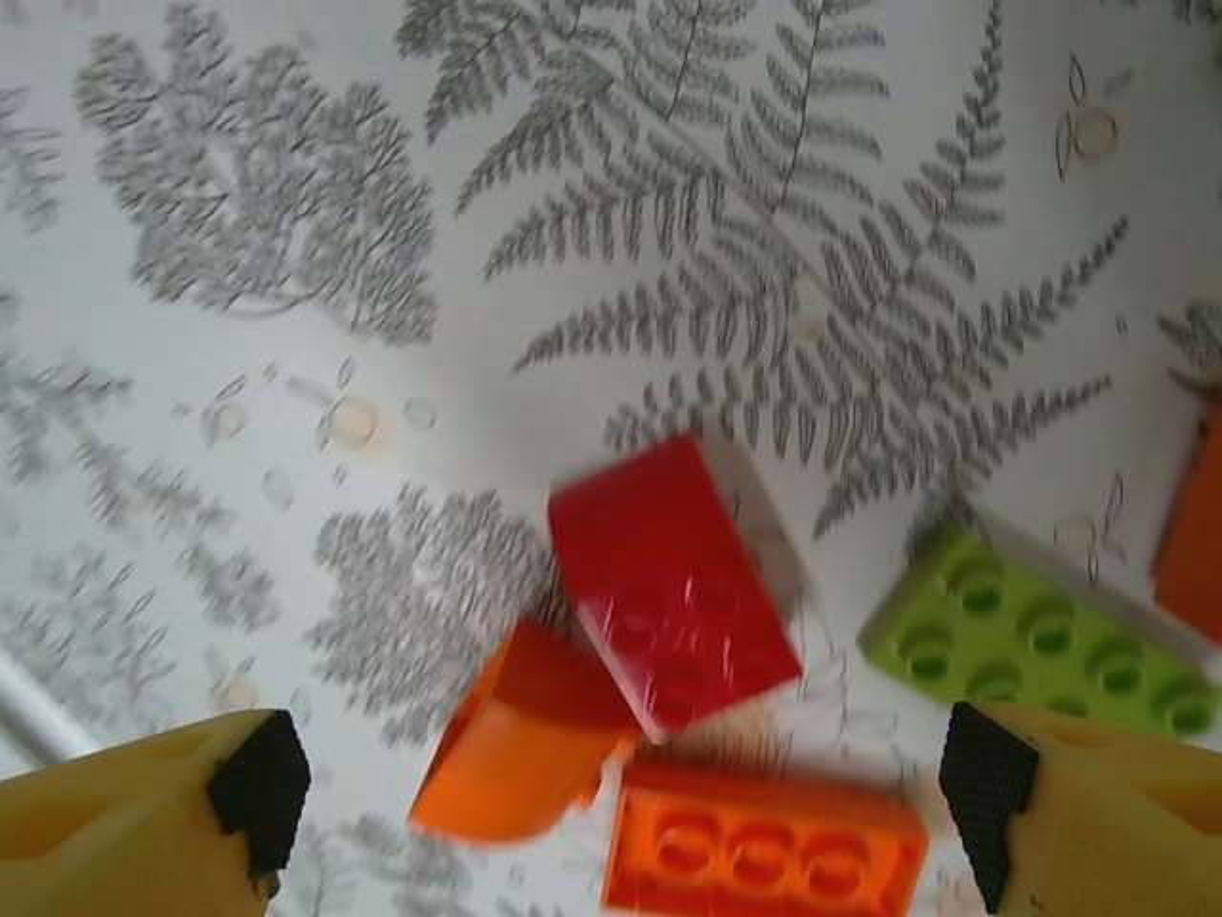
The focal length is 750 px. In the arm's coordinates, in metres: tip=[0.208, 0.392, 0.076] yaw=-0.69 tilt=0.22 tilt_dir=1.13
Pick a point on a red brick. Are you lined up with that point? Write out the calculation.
Red brick: at (673, 583)
Going straight down, the gripper lands at: (634, 603)
Gap right in the image ≈ 0.007 m
Gap up in the image ≈ 0.004 m
Image right, in the arm's axes = (cos(yaw), sin(yaw)) = (cos(-0.69), sin(-0.69)) = (0.771, -0.637)
Image up, in the arm's axes = (-sin(yaw), cos(yaw)) = (0.637, 0.771)
Move = gap right × image right + gap up × image up = 0.007 × (0.771, -0.637) + 0.004 × (0.637, 0.771) = (0.008, -0.001) m
New position = tip + move = (0.208, 0.392) + (0.008, -0.001) = (0.216, 0.391) m
Distance to move = √(0.008² + (-0.001)²) = 0.008 m
Lined up (within 0.02 m)? 0.008 < 0.02, so yes
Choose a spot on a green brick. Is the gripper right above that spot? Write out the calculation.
Green brick: at (1032, 640)
Going straight down, the gripper lands at: (634, 603)
Gap right in the image ≈ 0.074 m
Gap up in the image ≈ -0.010 m
Image right, in the arm's axes = (cos(yaw), sin(yaw)) = (cos(-0.69), sin(-0.69)) = (0.771, -0.637)
Image up, in the arm's axes = (-sin(yaw), cos(yaw)) = (0.637, 0.771)
Move = gap right × image right + gap up × image up = 0.074 × (0.771, -0.637) + (-0.010) × (0.637, 0.771) = (0.051, -0.055) m
New position = tip + move = (0.208, 0.392) + (0.051, -0.055) = (0.259, 0.337) m
Distance to move = √(0.051² + (-0.055)²) = 0.075 m
Lined up (within 0.02 m)? 0.075 ≥ 0.02, so no
